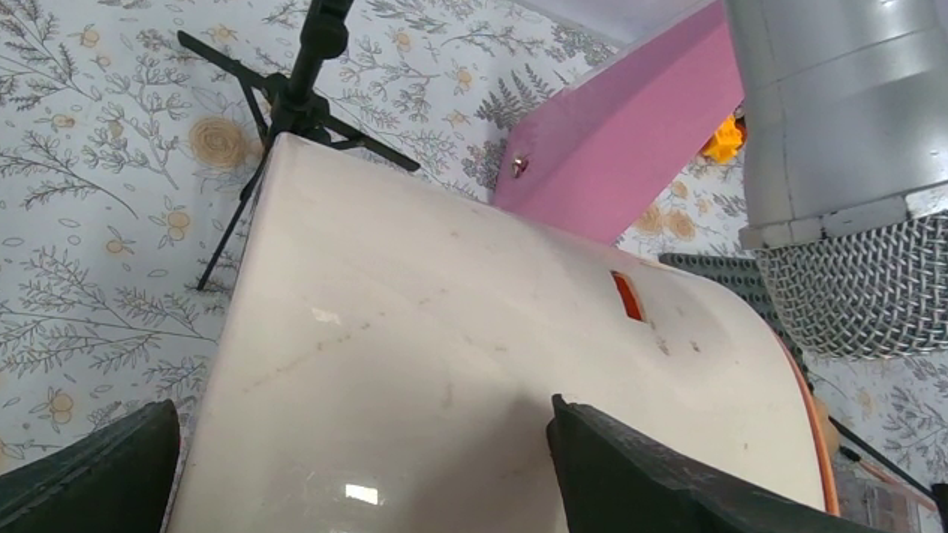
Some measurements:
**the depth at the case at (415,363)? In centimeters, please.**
13.8

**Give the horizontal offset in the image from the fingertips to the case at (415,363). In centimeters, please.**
1.0 to the right

